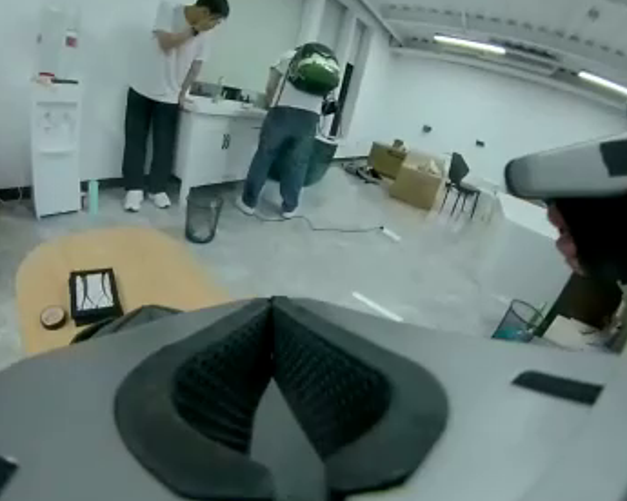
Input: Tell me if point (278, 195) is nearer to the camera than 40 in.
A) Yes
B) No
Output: B
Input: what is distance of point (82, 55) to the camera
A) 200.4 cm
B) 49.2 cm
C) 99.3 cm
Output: C
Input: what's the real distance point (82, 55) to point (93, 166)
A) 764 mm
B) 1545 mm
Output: A
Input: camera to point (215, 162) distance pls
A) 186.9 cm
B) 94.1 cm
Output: A
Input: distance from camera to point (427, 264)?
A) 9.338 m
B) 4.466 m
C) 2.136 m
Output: C
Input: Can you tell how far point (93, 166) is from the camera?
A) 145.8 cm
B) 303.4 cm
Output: A
